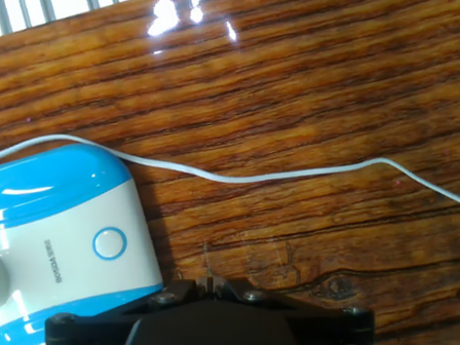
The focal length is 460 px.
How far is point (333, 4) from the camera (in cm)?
38.9
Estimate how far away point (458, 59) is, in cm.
38.2
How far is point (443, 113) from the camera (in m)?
0.386
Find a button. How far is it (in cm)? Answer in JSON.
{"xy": [109, 241], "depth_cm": 36.5}
